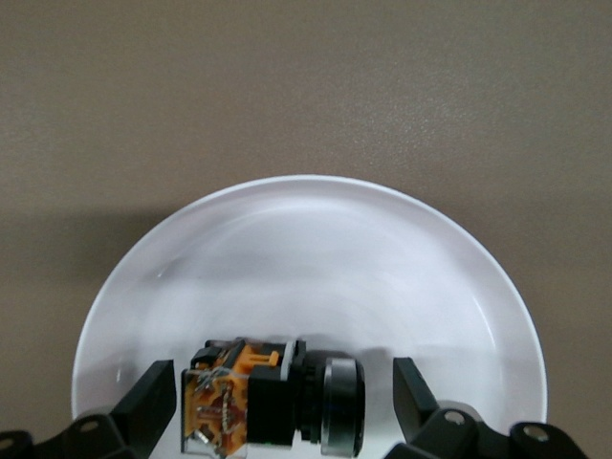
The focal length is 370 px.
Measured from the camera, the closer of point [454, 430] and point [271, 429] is point [454, 430].
